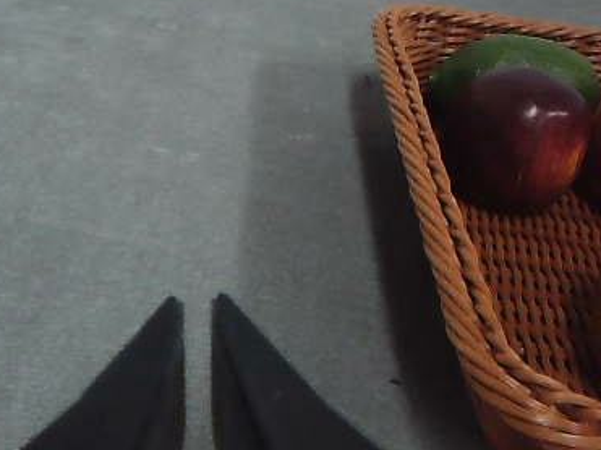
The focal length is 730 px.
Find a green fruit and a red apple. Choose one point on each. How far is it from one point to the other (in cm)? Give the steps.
Green fruit: at (486, 52), depth ≈ 38.2 cm
Red apple: at (519, 123), depth ≈ 32.6 cm
Offset across the image ≈ 3.9 cm
Depth offset = 38.2 − 32.6 = 5.6 cm
Straight-line distance = √(offset across the image² + depth offset²) = √(3.9² + 5.6²) = 6.8 cm
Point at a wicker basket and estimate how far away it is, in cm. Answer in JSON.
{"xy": [515, 277], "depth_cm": 31.1}
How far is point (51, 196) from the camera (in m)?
0.333
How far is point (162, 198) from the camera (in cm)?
34.3
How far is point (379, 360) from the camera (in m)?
0.276
